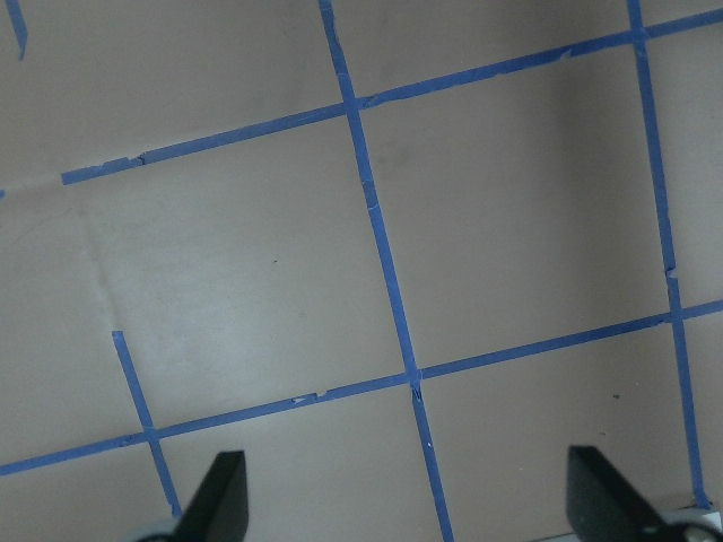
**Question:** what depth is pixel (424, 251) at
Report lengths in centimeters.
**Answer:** 45.4 centimetres

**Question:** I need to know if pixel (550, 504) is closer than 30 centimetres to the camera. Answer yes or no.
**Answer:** no

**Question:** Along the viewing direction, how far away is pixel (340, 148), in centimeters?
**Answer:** 43.7 centimetres

